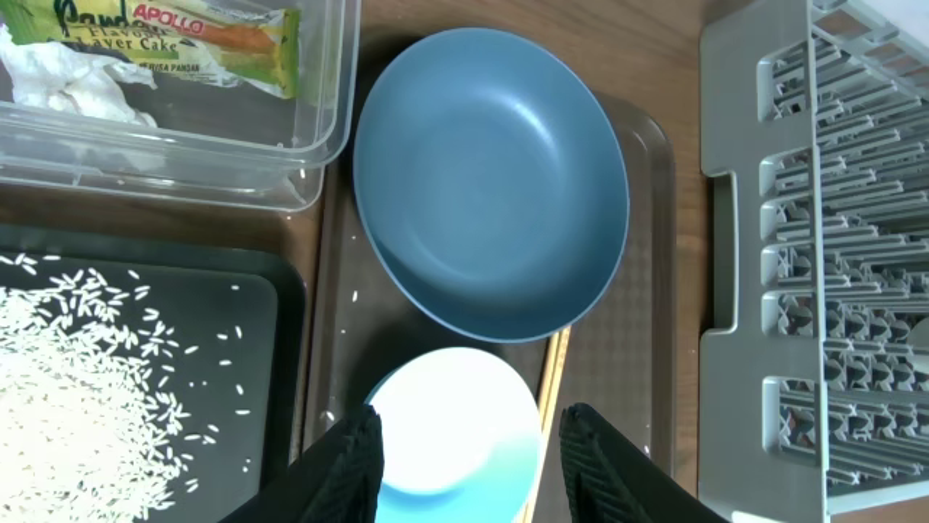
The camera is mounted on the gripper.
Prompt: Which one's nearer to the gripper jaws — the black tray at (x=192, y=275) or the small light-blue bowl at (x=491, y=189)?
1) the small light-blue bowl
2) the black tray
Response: 2

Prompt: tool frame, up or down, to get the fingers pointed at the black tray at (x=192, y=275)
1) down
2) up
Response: 1

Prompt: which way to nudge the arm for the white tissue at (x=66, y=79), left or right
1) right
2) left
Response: 2

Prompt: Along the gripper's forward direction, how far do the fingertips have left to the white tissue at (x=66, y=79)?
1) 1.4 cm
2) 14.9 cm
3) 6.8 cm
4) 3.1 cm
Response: 2

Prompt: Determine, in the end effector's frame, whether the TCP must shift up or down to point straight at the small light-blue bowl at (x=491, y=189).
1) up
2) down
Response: 2

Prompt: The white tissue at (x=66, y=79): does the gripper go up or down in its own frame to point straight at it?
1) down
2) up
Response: 2

